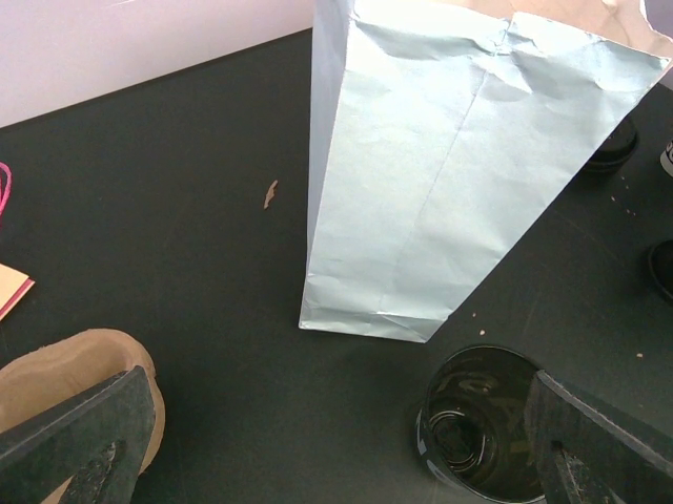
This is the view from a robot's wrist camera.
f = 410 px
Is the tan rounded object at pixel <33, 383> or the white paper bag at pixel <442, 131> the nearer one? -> the white paper bag
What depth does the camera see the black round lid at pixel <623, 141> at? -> about 0.451 meters
